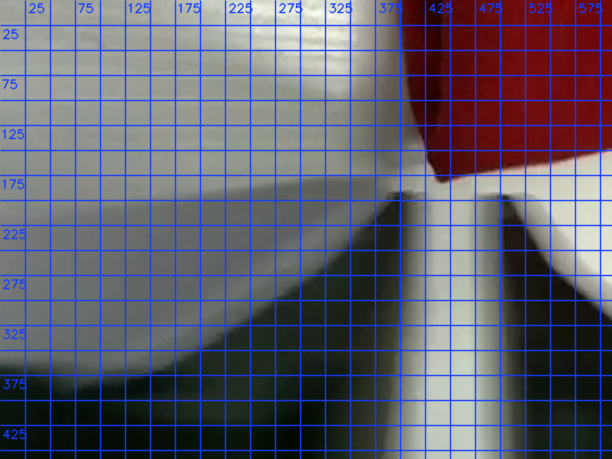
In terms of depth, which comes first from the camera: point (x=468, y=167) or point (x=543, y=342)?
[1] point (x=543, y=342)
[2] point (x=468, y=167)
1
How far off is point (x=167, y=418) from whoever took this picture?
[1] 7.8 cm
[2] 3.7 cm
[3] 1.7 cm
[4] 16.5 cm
2
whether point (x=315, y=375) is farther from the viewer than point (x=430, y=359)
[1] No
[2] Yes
1
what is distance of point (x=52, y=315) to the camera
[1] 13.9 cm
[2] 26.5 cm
1
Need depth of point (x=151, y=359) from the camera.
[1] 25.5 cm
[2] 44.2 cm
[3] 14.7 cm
3
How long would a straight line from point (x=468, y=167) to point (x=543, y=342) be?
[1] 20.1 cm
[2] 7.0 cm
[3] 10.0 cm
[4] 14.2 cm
2
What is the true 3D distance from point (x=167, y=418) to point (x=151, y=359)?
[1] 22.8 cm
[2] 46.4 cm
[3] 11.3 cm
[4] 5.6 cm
3
